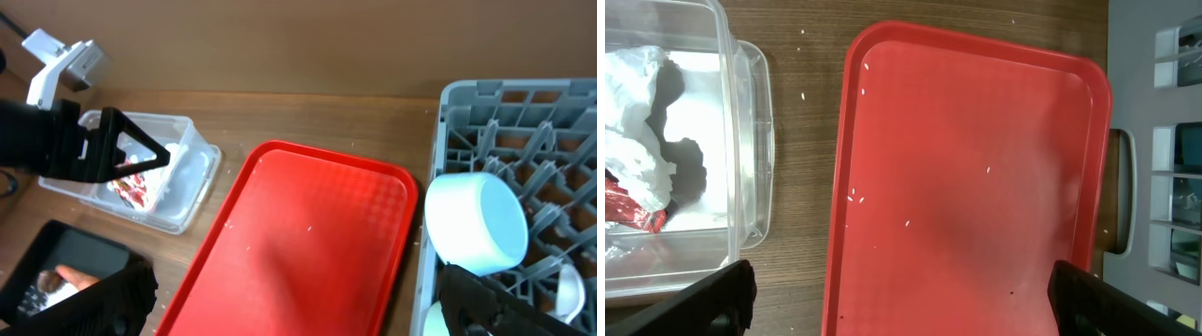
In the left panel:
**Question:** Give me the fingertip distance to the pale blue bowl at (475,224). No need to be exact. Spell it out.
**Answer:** two hundred sixty-one millimetres

